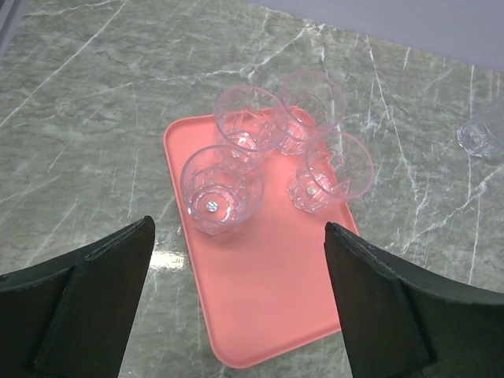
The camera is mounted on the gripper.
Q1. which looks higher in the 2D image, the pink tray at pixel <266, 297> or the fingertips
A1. the fingertips

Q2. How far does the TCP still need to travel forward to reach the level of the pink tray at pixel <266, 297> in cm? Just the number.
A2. 5.4

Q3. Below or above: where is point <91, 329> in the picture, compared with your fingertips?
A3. below

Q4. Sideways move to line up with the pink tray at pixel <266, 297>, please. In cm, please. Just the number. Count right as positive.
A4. +2.4

